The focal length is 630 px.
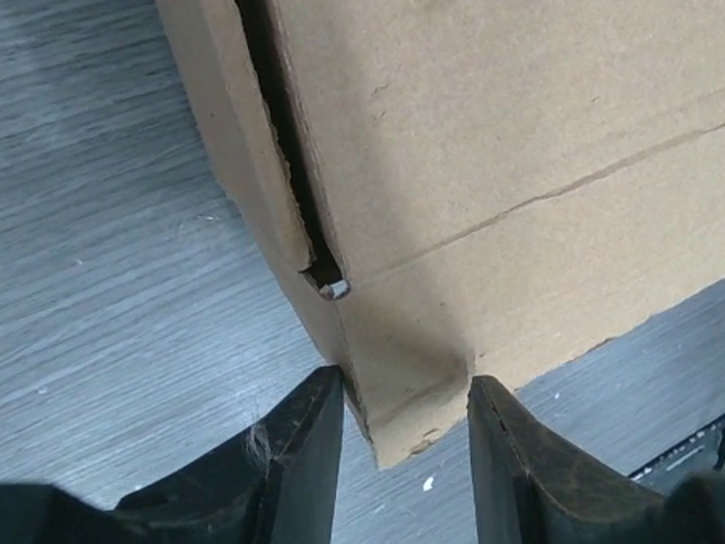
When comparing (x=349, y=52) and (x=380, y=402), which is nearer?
(x=349, y=52)

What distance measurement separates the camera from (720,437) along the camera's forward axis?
45.1 centimetres

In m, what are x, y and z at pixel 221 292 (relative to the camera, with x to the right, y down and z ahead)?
(-0.042, 0.006, 0.193)

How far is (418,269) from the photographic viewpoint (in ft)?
0.393

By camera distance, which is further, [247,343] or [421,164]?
[247,343]

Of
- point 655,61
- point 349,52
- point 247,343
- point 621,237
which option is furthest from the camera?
point 247,343

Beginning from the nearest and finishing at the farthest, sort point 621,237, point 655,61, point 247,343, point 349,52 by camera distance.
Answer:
point 349,52, point 655,61, point 621,237, point 247,343

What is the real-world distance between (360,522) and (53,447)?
0.148m

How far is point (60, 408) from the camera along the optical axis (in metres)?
0.189

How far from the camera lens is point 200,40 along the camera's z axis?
10.7 cm

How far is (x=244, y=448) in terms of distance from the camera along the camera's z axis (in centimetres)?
9.4

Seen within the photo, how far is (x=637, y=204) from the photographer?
0.139m

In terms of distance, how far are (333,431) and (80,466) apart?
113mm

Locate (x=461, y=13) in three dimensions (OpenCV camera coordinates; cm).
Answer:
(1.6, -4.1, 10.0)

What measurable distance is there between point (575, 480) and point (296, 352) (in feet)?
0.493

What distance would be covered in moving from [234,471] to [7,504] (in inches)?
2.03

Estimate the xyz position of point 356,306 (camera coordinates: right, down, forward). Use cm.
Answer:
(-0.1, 0.6, 11.7)

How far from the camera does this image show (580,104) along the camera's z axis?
11.9 cm

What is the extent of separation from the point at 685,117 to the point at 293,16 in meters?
0.091

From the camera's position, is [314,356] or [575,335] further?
[314,356]

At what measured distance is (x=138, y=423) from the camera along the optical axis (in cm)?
20.4

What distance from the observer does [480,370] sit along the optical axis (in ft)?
0.478

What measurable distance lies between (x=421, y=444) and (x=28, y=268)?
109 millimetres
